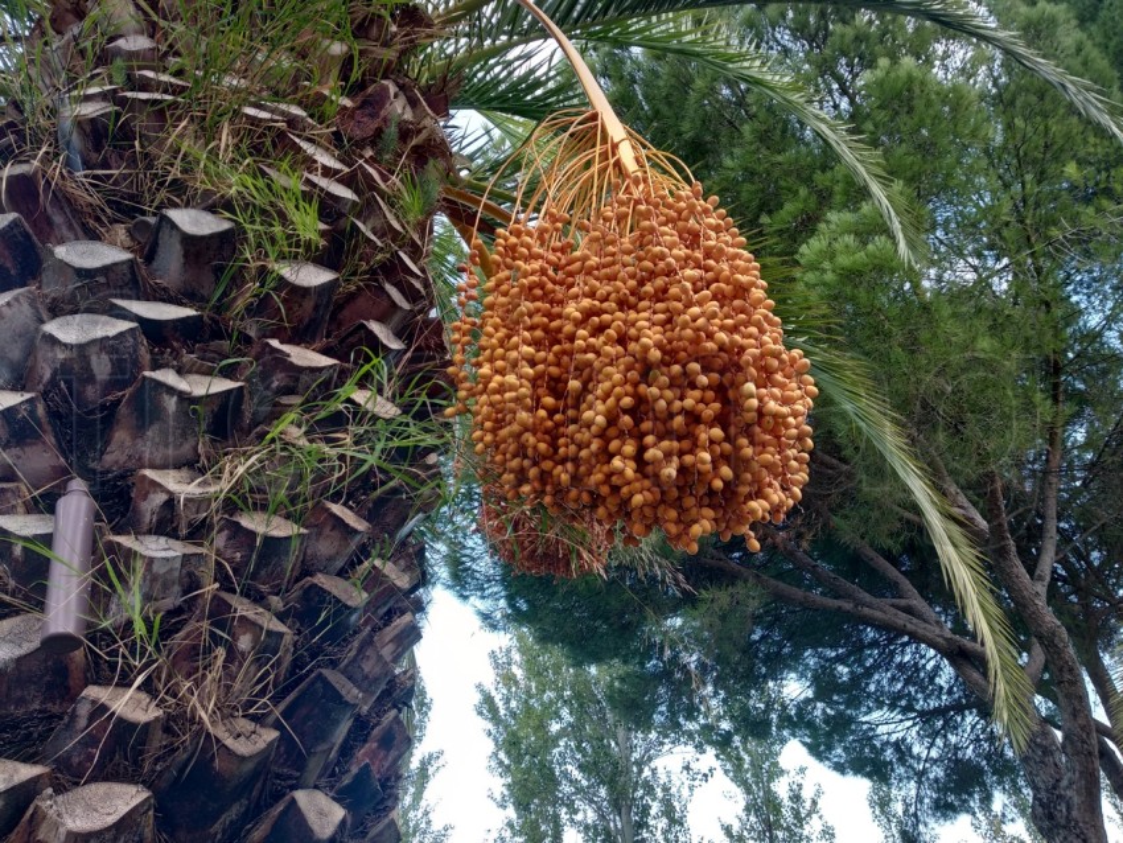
(1) Quick question, how long is the metal pipe on trunk in m? Answer in a sentence.
Solution: At full length, the metal pipe on trunk measures close to 0.19 meters.
(2) Which lies at the greater depth: the metal pipe on trunk or the palm frond near (708, 50)? Answer in a sentence.
Solution: When the metal pipe on trunk and the palm frond near (708, 50) are compared by camera distance, the farther is the palm frond.
(3) Exceeds 0.08 meters in width: the metal pipe on trunk? Answer yes or no.
Solution: No
